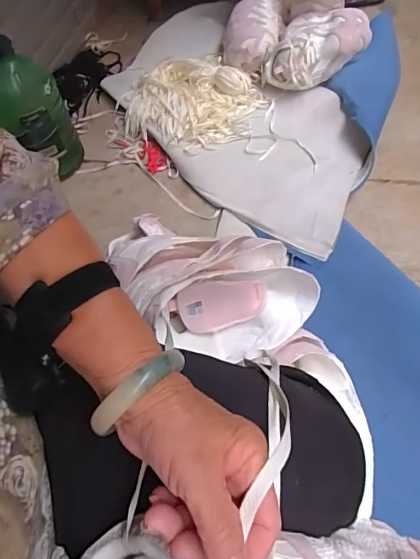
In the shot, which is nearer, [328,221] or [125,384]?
[125,384]

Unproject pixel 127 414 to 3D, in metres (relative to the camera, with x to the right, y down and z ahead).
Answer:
(-0.049, 0.071, 0.264)

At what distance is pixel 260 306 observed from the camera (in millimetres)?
607

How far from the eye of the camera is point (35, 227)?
0.882 ft

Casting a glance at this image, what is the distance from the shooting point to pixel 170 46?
1215mm

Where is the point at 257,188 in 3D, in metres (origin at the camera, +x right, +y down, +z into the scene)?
(0.103, -0.217, 0.910)

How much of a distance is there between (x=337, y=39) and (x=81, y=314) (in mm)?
981

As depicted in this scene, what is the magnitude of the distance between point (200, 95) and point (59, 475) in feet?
3.069

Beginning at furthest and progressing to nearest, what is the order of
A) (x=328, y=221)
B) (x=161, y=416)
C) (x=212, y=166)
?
(x=212, y=166)
(x=328, y=221)
(x=161, y=416)

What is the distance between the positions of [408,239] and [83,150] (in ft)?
2.571

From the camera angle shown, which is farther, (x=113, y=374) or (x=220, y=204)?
(x=220, y=204)

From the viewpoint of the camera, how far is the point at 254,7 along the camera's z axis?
39.80 inches

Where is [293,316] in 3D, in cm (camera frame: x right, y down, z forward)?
(11.3, 3.7, 61.0)

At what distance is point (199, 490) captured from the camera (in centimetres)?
24.2

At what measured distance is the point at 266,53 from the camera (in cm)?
98.0

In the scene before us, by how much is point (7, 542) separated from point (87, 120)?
39.10 inches

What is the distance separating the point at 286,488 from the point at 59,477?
0.160 meters

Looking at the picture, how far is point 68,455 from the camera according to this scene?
0.335 m

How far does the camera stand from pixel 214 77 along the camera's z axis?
1014 mm

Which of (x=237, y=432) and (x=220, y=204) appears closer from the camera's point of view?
(x=237, y=432)

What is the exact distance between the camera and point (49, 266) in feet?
0.887

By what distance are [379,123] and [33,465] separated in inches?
37.17

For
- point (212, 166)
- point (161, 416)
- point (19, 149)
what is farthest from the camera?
point (212, 166)
